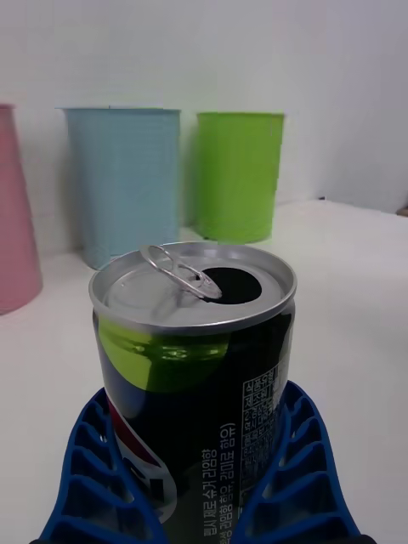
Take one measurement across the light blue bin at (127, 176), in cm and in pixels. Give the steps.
Real size: about 14.3 cm
Edge pixels: (76, 188), (178, 188)
Size in pixels = 178 - 76 = 102 px
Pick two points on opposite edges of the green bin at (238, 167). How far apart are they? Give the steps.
Real size: about 14.5 cm
Edge pixels: (198, 177), (277, 178)
Size in pixels = sqrt((277 - 198)^2 + (178 - 177)^2) = 79 px
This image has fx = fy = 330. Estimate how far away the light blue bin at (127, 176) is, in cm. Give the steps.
Distance from the camera = focal length * real size / size in pixels = 330 * 14.3 / 102 = 46.3 cm
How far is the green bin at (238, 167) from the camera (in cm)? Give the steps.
Distance from the camera = focal length * real size / size in pixels = 330 * 14.5 / 79 = 60.6 cm
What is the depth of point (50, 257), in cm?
55.8
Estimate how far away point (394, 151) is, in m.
1.187
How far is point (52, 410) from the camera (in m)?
0.260
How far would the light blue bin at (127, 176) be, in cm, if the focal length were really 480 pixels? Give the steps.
Distance from the camera = focal length * real size / size in pixels = 480 * 14.3 / 102 = 67.3 cm
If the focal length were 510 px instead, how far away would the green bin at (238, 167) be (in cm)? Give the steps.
Distance from the camera = focal length * real size / size in pixels = 510 * 14.5 / 79 = 93.6 cm
